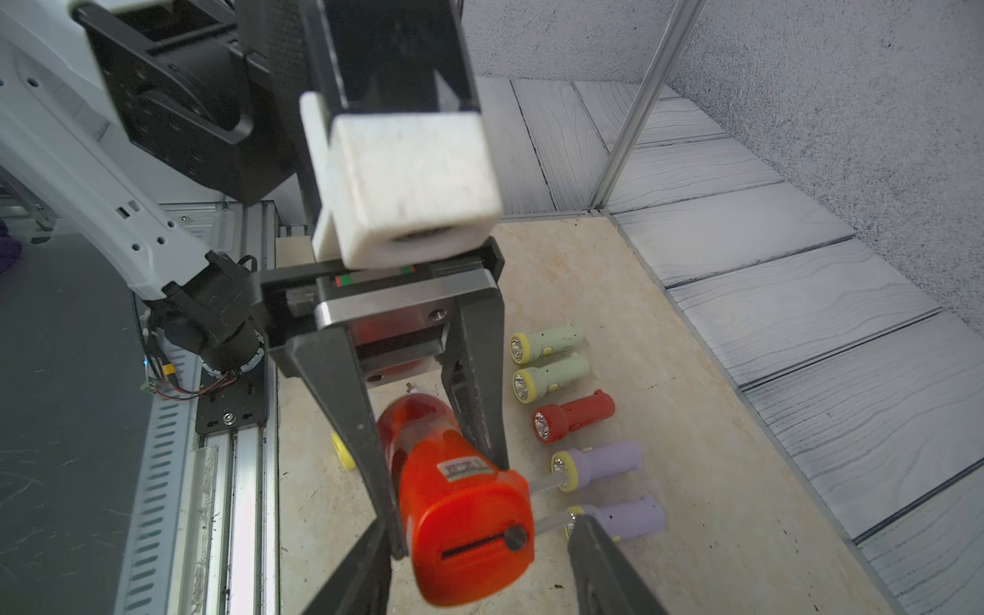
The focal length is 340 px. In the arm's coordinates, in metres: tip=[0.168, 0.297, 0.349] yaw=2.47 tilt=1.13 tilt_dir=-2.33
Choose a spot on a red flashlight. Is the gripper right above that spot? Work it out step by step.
Red flashlight: pixel (555, 419)
Where the gripper would land: (488, 524)
Gap right in the image ~ 0.149 m
Gap up in the image ~ 0.174 m
Image right, in the arm's axes = (cos(yaw), sin(yaw)) = (cos(2.47), sin(2.47)) = (-0.783, 0.622)
Image up, in the arm's axes = (-sin(yaw), cos(yaw)) = (-0.622, -0.783)
Move = gap right * image right + gap up * image up = 0.149 * (-0.783, 0.622) + 0.174 * (-0.622, -0.783) = (-0.225, -0.044) m
Target = tip + move = (0.168, 0.297) + (-0.225, -0.044) = (-0.057, 0.253) m
Length of the move = sqrt((-0.225)**2 + (-0.044)**2) = 0.229 m
Lined up (within 0.02 m)? 0.229 >= 0.02, so no
